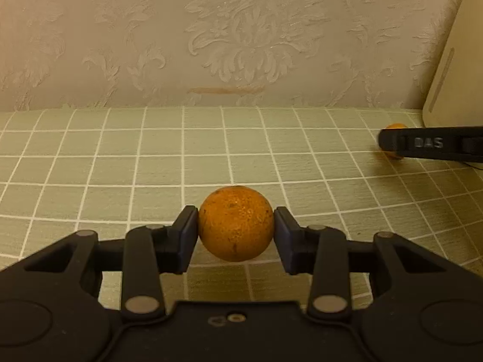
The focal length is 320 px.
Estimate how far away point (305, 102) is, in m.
0.347
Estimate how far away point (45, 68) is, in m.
0.274
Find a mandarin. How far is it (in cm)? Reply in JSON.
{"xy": [235, 223], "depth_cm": 12.9}
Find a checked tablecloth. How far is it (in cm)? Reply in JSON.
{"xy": [159, 156], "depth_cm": 24.6}
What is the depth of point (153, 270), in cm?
7.5
